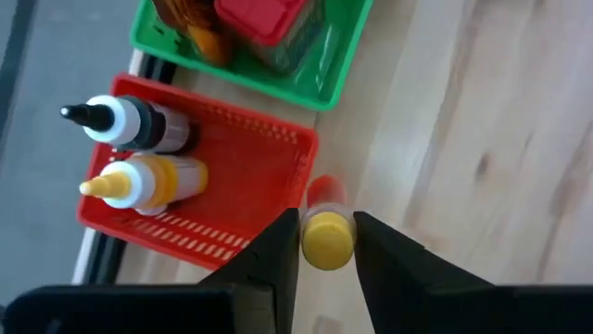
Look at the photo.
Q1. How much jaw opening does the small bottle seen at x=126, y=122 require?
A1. I'd put it at 32 mm.

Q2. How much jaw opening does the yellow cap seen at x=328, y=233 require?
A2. I'd put it at 16 mm.

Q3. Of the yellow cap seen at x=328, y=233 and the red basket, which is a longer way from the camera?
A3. Looks like the red basket.

